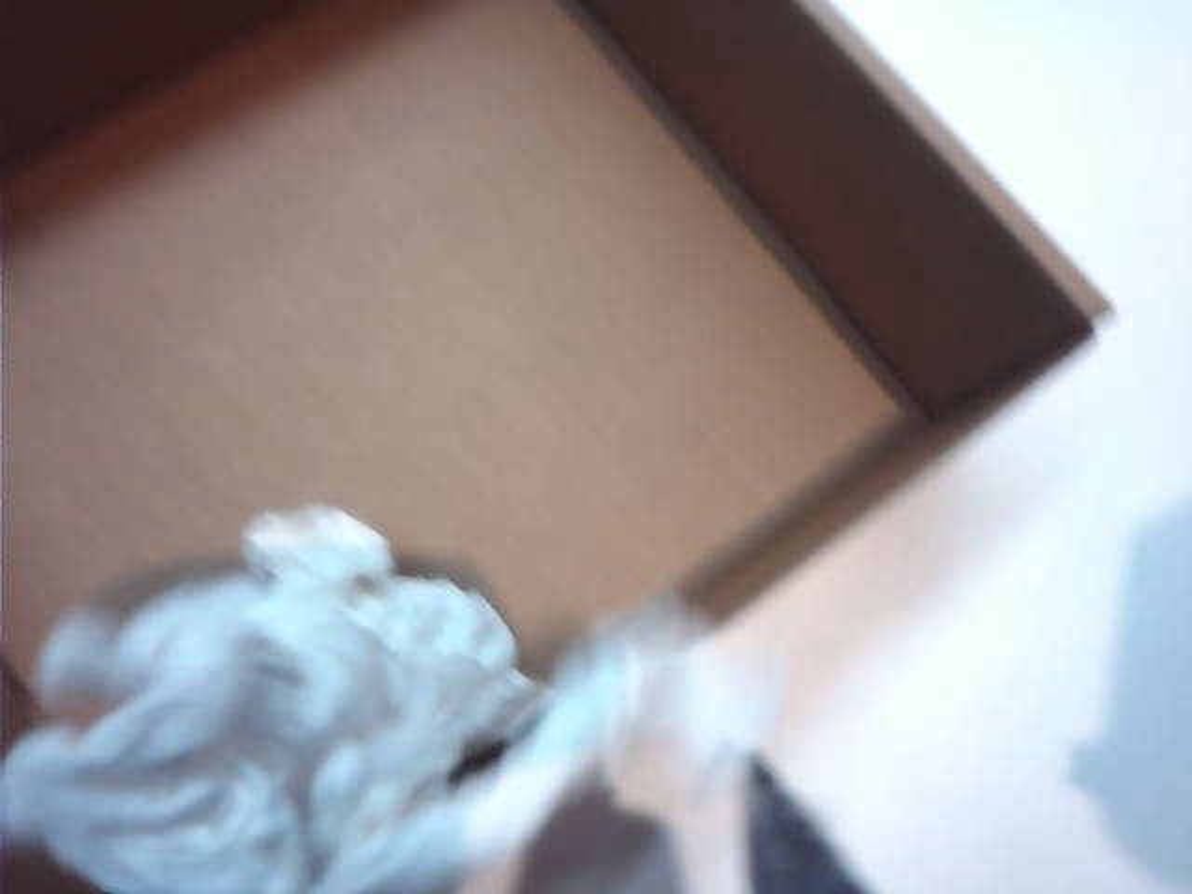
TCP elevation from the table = 88 millimetres.
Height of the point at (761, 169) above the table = 16 millimetres.
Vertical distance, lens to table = 190 millimetres.
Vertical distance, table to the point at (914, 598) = 0 millimetres.
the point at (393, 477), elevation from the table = 0 millimetres.
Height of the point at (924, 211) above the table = 49 millimetres.
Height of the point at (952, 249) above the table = 48 millimetres.
